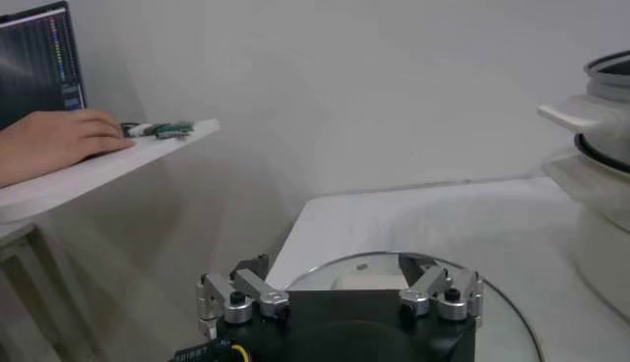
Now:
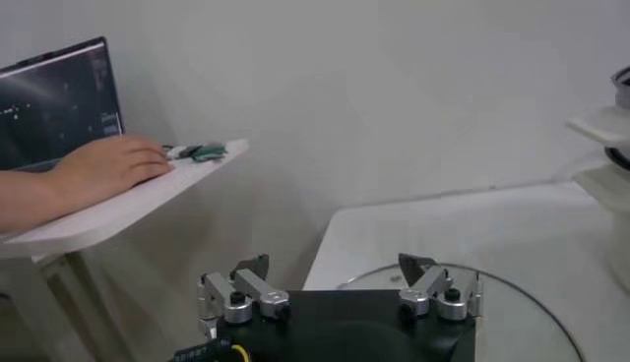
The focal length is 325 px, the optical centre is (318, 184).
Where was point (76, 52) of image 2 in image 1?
[35, 16]
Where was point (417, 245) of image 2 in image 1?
[389, 236]
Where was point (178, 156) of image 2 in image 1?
[142, 134]
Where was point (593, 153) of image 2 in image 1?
[567, 150]
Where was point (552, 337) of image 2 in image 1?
[512, 330]
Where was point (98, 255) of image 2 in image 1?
[61, 237]
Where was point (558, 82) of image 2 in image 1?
[537, 75]
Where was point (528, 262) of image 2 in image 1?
[495, 255]
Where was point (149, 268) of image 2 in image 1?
[115, 252]
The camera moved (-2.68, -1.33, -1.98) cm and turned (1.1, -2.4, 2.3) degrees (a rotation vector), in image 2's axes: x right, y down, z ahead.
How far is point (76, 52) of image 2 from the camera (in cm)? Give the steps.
In image 1: (35, 16)
Lens distortion: small
With the camera's turn undone = (35, 16) rotated by (-1.1, 2.4, -2.3) degrees = (54, 40)
Parallax in x = 54 - 76 = -22 px
Pixels from centre = 54 - 318 = -264 px
Depth = (focal length * move right - pixels from centre * move ahead) / parallax = (325 * (-2.68) - (-264) * (-1.98)) / (-22) = (-871 - 522.72) / (-22) = -1393.72 / (-22) = 63.4 cm
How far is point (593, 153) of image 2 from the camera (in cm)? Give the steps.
In image 1: (567, 150)
Lens distortion: small
With the camera's turn undone = (567, 150) rotated by (-1.1, 2.4, -2.3) degrees = (587, 145)
Parallax in y = 145 - 153 = -8 px, too small to triangulate
Depth: about 57.0 cm
